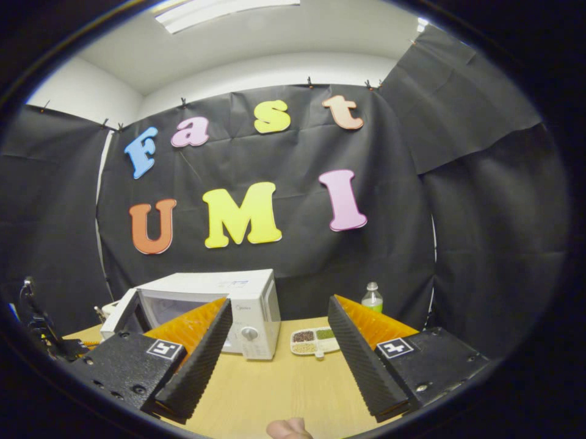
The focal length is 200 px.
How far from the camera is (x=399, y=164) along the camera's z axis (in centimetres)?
90.4

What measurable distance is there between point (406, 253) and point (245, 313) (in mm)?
805

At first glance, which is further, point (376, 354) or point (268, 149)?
point (268, 149)

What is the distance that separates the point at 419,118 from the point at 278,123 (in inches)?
31.40

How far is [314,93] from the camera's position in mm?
956

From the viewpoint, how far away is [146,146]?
34.61 inches

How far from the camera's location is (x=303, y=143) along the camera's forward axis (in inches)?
36.61

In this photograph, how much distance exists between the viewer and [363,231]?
2.867 feet

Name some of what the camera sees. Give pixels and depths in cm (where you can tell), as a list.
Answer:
- wooden table [271, 390]
- green bottle [370, 297]: 48.7 cm
- door [123, 312]
- white microwave [255, 312]: 42.2 cm

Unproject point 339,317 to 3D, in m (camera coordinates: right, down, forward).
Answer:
(0.033, 0.075, 0.117)

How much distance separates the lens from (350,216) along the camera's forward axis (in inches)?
34.39

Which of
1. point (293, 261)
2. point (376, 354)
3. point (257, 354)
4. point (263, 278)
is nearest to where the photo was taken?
point (376, 354)

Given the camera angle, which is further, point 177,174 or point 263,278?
point 177,174

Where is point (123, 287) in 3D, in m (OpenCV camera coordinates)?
(-1.065, 0.494, 0.830)

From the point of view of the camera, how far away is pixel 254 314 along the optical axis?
42.1 cm

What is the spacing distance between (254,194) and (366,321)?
0.848 metres

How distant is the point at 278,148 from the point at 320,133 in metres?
0.239

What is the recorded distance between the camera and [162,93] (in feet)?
3.415
